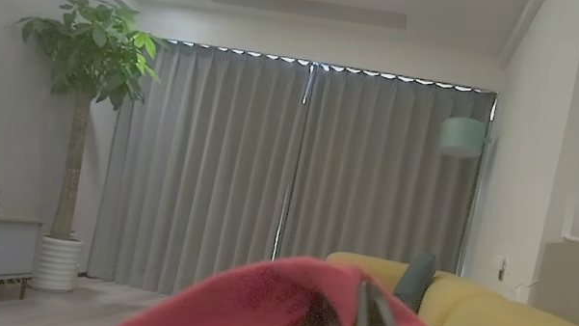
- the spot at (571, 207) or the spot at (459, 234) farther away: the spot at (459, 234)
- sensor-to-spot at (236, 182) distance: 4.03 meters
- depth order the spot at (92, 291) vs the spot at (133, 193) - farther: the spot at (133, 193)
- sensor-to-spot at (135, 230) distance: 4.14 meters
